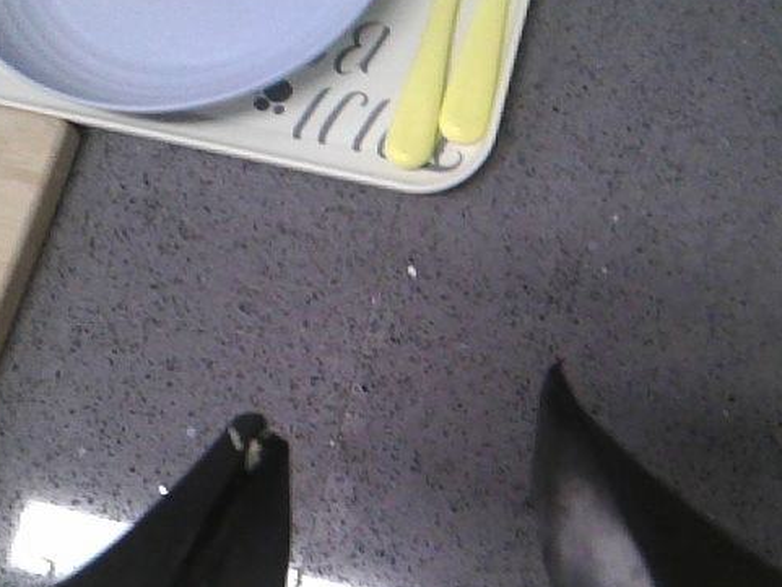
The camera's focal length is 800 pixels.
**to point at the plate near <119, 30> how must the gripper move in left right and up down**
left by 0.138 meters / up by 0.032 meters

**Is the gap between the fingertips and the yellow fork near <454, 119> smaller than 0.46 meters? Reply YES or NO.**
YES

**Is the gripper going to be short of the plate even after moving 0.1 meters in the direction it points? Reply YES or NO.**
YES

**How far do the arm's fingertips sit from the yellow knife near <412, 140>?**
0.259 meters

